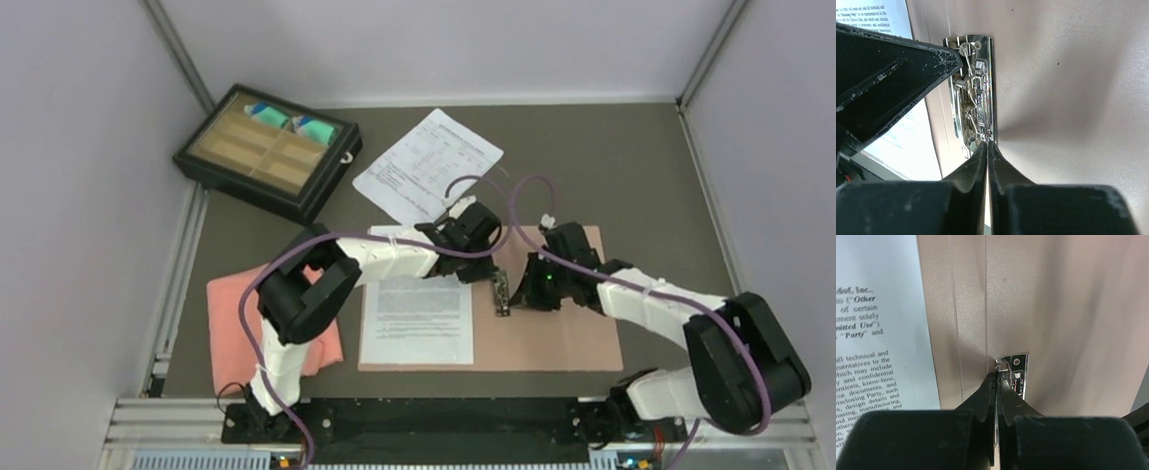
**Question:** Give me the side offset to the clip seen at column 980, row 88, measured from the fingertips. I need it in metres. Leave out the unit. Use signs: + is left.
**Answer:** +0.005

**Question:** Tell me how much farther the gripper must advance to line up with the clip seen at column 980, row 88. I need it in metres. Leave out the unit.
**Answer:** 0.023

